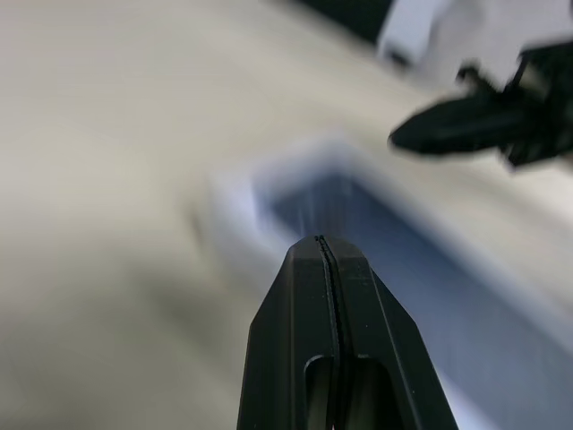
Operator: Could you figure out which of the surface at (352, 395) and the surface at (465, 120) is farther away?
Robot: surface at (465, 120)
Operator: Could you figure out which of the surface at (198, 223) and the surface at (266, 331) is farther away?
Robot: surface at (198, 223)
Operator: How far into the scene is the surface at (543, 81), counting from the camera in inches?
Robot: 6.9
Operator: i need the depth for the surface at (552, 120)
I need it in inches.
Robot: 7.1
